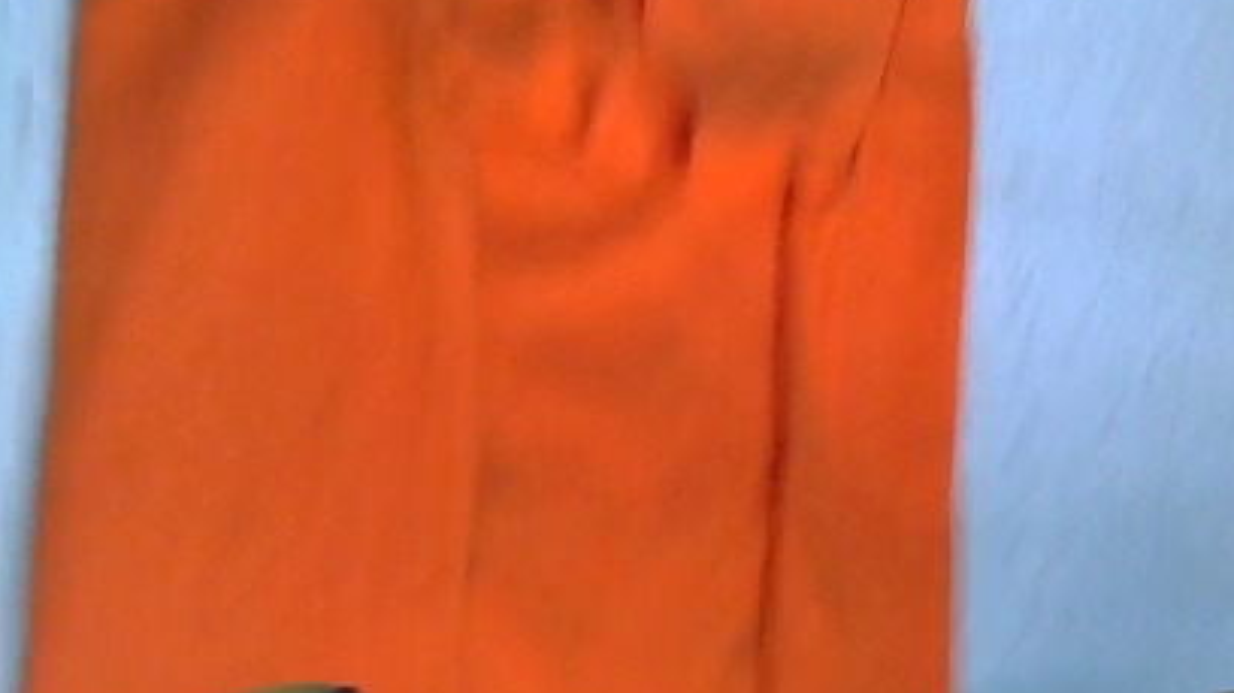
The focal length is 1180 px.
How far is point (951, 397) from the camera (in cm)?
38.7
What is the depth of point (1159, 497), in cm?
45.9
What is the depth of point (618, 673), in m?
0.32
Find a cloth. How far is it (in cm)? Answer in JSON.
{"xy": [512, 225], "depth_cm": 30.2}
